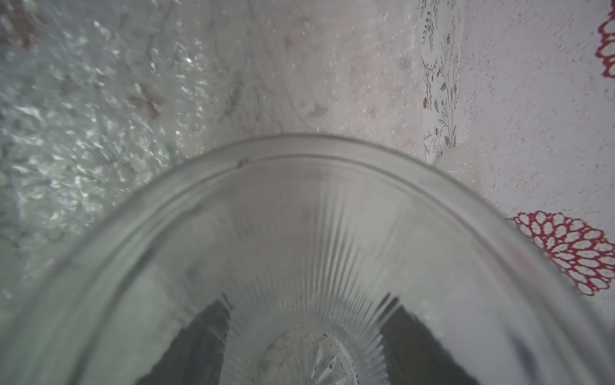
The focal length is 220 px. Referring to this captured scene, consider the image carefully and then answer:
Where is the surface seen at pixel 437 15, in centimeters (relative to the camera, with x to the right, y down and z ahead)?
(20.3, -24.7, 32.9)

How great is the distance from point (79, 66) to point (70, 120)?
0.074 feet

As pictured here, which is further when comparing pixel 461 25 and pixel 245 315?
pixel 461 25

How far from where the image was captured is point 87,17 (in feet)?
0.31

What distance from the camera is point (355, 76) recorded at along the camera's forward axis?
0.723ft

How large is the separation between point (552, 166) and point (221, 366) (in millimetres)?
595

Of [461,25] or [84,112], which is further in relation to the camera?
[461,25]

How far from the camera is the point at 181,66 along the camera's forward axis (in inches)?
4.71

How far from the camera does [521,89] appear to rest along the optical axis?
15.81 inches

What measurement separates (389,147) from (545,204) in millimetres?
392

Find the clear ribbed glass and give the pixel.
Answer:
[316,233]

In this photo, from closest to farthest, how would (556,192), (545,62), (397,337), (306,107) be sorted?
(397,337) < (306,107) < (545,62) < (556,192)

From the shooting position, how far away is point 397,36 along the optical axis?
263 mm

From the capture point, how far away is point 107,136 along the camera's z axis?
103 millimetres

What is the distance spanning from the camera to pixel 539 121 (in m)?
0.40

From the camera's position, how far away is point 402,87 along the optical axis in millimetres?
288

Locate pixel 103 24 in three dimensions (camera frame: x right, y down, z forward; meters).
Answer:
(-0.092, -0.070, 0.098)

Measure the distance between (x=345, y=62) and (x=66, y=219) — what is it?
224 millimetres
